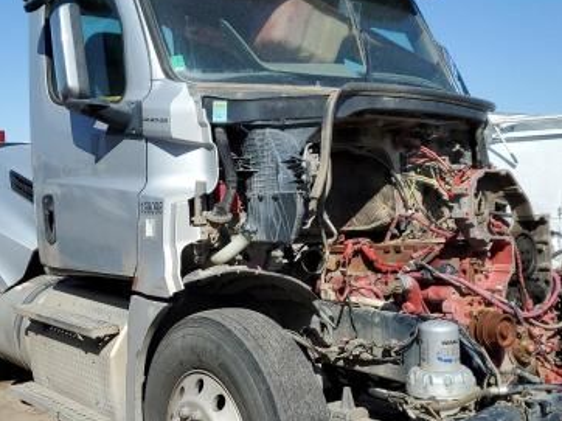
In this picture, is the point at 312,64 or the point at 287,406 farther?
the point at 312,64

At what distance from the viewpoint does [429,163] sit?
4516mm

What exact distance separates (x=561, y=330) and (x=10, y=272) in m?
3.63

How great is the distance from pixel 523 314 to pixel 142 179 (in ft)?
6.41

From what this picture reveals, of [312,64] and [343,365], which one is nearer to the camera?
[343,365]

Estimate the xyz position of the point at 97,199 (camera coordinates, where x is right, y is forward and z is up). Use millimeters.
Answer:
(-993, 4311, 59)

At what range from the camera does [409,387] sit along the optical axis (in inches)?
124

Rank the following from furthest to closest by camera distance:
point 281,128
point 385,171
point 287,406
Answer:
point 385,171 > point 281,128 > point 287,406

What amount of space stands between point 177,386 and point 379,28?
248 centimetres

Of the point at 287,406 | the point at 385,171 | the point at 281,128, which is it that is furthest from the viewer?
the point at 385,171

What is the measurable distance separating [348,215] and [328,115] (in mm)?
1037

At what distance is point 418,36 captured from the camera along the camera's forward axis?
5.10 meters

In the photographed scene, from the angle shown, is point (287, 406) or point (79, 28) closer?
point (287, 406)

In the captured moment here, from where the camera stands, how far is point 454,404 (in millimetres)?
3017

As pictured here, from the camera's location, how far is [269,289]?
4.05m

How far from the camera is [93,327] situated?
163 inches

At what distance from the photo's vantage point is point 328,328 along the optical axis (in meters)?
3.71

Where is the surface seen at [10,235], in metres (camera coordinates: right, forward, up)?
(-1.91, 5.63, -0.18)

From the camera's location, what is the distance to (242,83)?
13.2ft

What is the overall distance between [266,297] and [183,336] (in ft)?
2.26

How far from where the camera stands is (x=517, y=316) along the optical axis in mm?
3629

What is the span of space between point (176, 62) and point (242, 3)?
1.91ft

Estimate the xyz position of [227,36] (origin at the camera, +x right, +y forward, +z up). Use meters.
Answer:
(-0.28, 4.19, 0.91)
